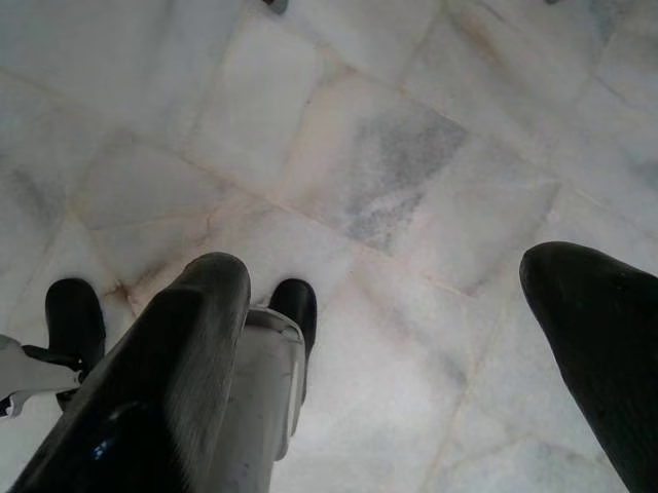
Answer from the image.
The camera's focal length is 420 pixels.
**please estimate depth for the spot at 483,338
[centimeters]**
Roughly 66.6 cm.

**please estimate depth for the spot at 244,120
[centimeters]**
Roughly 64.4 cm.

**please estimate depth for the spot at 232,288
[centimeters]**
Roughly 9.1 cm.

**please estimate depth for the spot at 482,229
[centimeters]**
Roughly 67.3 cm.

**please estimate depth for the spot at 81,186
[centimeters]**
Roughly 61.6 cm.

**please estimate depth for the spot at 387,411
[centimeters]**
Roughly 64.7 cm.

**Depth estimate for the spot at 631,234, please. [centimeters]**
Roughly 70.0 cm.

